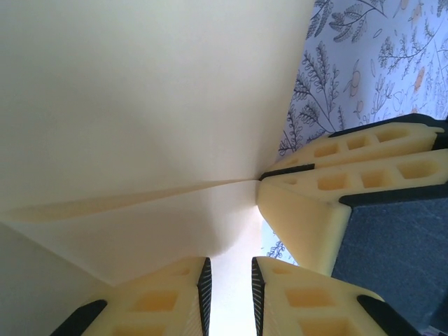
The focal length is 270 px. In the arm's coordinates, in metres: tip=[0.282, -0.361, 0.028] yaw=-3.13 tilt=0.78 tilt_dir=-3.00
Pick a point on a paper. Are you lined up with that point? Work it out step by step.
Paper: at (141, 105)
Spot straight below the gripper: (207, 251)
Error right in the picture ≈ -0.020 m
Error up in the picture ≈ 0.056 m
Picture right, in the arm's axes = (cos(yaw), sin(yaw)) = (cos(-3.13), sin(-3.13)) = (-1.000, -0.012)
Picture up, in the arm's axes = (-sin(yaw), cos(yaw)) = (0.012, -1.000)
Move = error right * picture right + error up * picture up = -0.020 * (-1.000, -0.012) + 0.056 * (0.012, -1.000) = (0.021, -0.056) m
Goal = tip + move = (0.282, -0.361) + (0.021, -0.056) = (0.303, -0.417) m
Length of the move = sqrt(0.021^2 + (-0.056)^2) = 0.060 m
Lined up (within 0.02 m)? 0.060 >= 0.02, so no
